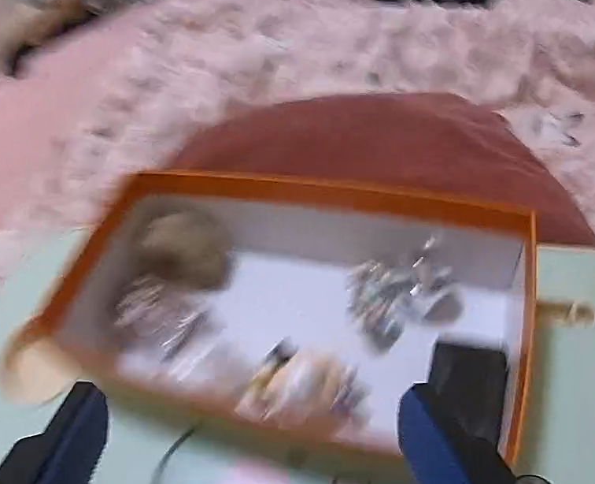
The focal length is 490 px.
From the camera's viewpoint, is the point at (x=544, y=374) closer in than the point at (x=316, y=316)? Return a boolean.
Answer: true
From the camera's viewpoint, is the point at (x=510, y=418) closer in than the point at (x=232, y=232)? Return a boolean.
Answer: true
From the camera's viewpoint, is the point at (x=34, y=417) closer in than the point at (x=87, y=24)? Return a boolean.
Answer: true
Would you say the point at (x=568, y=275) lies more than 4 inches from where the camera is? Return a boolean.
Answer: true
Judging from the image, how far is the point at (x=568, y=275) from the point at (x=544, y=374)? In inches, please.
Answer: 2.8 inches
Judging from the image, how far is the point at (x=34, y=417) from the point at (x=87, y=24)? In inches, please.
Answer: 50.1 inches
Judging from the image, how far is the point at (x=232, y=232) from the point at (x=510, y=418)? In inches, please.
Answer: 7.8 inches
